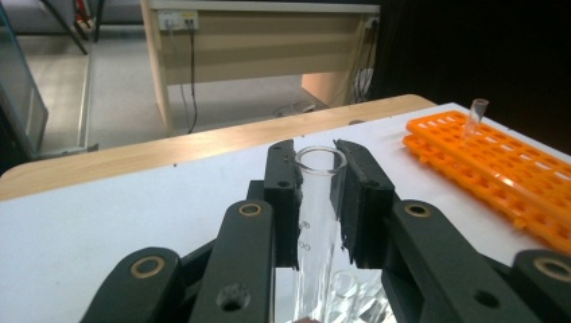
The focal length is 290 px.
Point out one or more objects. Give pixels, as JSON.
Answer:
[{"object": "clear glass test tube", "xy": [317, 222]}]

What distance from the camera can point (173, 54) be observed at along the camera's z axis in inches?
54.97

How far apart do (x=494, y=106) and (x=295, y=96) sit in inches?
55.22

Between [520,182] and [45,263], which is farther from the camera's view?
[520,182]

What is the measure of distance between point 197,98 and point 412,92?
4.670 ft

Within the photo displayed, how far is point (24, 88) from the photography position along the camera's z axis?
4.522 feet

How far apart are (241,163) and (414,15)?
1.302 m

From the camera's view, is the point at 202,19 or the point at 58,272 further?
the point at 202,19

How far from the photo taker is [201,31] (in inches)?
54.71

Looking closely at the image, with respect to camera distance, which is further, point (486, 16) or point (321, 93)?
point (321, 93)

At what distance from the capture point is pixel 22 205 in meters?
0.305

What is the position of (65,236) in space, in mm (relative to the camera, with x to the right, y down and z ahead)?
(-211, 72, 278)

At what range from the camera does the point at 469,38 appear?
115.9 centimetres

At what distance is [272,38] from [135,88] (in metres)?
1.294

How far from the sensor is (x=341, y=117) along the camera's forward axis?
0.584 meters

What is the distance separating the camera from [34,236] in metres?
0.275

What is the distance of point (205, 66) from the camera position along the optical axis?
4.895ft

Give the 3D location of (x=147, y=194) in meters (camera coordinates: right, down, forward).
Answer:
(-0.158, 0.038, 0.335)
